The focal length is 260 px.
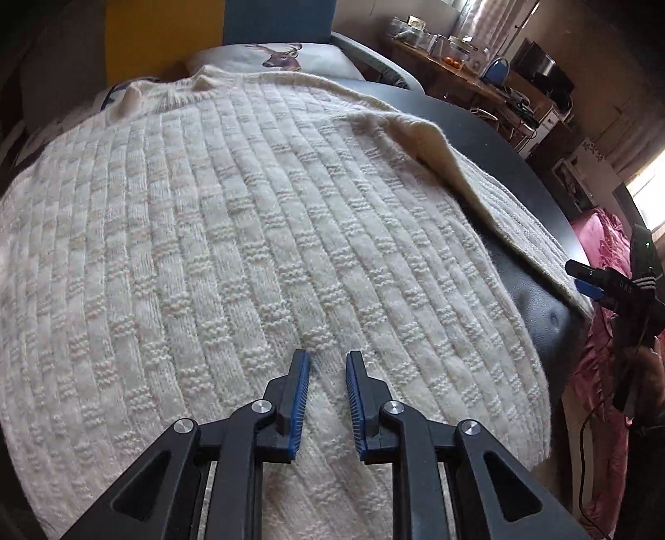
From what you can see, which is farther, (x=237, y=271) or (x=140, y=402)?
(x=237, y=271)

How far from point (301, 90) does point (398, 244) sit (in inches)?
8.87

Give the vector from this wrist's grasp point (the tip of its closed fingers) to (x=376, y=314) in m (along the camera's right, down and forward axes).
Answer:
(0.026, -0.022, 0.003)

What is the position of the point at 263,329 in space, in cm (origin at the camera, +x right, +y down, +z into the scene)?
(-3.0, 1.9, 11.7)

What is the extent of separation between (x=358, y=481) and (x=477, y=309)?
0.432ft

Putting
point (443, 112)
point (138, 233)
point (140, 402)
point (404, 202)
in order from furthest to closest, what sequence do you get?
point (443, 112), point (404, 202), point (138, 233), point (140, 402)

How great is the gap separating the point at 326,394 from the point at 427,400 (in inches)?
2.18

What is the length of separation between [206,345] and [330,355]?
59mm

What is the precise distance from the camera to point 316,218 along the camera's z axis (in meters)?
0.150

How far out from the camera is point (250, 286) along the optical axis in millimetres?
123

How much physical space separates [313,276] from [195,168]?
0.376ft

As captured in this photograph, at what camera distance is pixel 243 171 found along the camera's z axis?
15.3 centimetres

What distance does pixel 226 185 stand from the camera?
145 millimetres

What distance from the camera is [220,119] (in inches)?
6.89

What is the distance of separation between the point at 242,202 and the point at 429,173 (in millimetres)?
165

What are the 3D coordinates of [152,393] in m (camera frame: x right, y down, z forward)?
(-0.080, 0.047, 0.090)

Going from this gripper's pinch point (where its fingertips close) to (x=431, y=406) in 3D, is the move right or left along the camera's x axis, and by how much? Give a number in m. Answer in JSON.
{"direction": "right", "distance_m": 0.056}

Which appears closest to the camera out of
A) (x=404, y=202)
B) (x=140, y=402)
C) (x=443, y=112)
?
(x=140, y=402)

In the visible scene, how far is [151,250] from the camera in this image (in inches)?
4.59

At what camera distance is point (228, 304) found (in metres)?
0.117

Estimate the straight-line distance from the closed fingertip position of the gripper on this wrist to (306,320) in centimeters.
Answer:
2.3

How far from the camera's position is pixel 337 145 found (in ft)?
0.622

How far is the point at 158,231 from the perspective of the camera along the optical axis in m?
0.122

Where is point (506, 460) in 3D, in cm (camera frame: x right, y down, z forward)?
(5.1, 4.8, 4.6)

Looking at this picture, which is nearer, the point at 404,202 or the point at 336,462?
the point at 336,462

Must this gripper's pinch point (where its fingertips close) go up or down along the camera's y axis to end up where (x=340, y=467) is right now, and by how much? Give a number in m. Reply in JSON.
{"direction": "down", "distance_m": 0.046}

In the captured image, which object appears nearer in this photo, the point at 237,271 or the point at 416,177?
the point at 237,271
